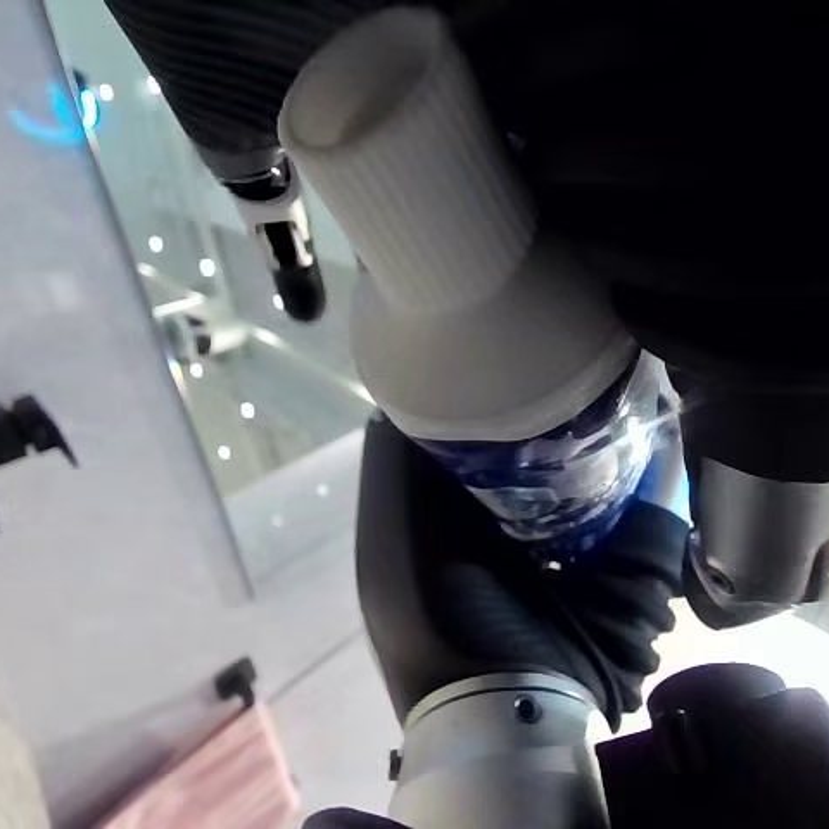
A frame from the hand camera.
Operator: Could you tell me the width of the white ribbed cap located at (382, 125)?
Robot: about 0.8 inches
